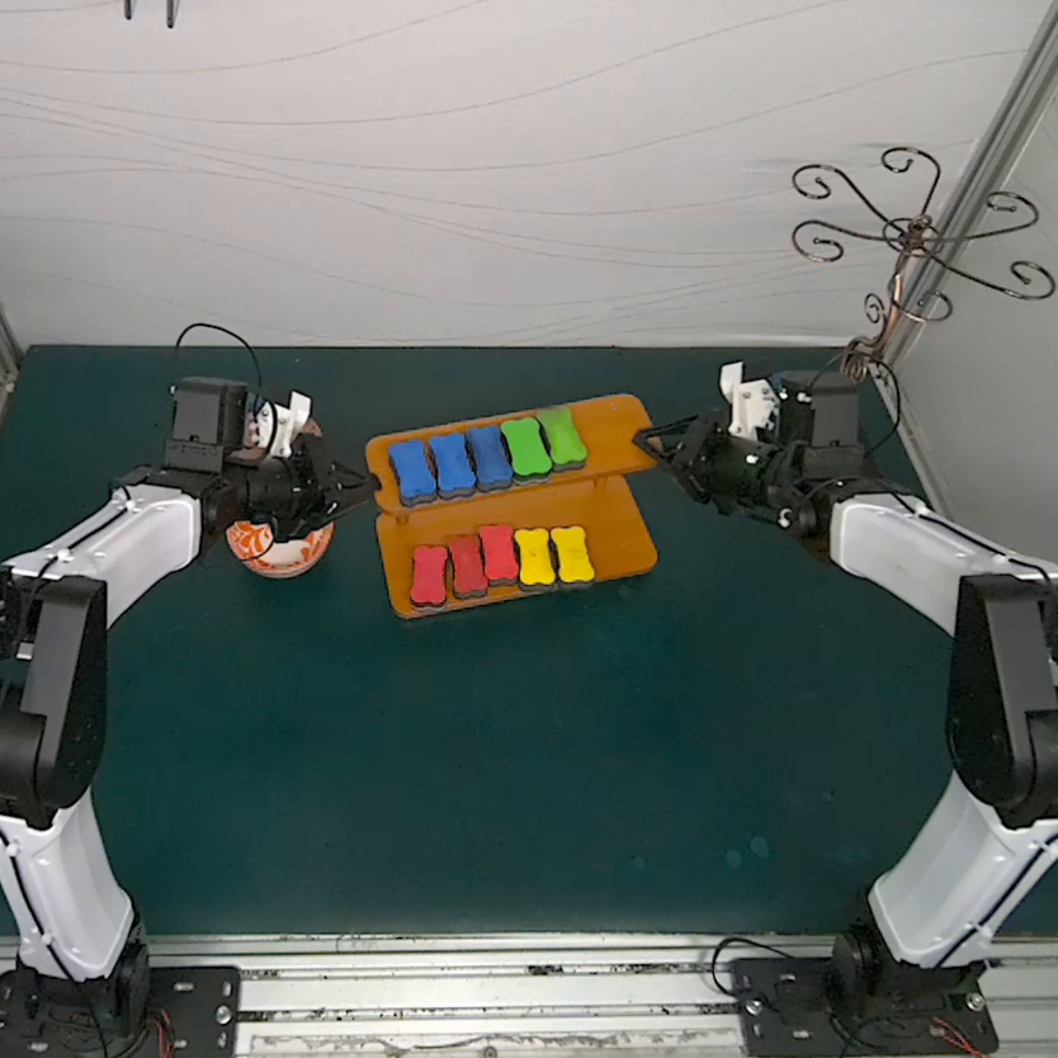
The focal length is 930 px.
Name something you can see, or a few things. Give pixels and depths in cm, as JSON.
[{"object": "aluminium base rail", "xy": [308, 1018], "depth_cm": 76.7}, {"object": "metal jewelry stand", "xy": [919, 251], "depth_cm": 89.4}]
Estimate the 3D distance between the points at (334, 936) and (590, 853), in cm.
24.0
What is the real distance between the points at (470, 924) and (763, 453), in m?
0.488
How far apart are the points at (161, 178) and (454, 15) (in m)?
0.379
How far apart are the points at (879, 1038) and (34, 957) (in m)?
0.624
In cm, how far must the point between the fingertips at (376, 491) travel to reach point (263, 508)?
13.8
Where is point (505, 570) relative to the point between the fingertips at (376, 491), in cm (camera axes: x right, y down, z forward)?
13.5, 8.8, 6.7
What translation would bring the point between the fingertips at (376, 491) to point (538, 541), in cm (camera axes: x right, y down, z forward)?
17.4, 5.9, 9.1
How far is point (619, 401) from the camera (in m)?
0.978
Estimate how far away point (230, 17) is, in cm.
90.9
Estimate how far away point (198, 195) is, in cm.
107.3
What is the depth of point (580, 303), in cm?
122.2
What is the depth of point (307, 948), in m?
0.815
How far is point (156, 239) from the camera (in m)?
1.123
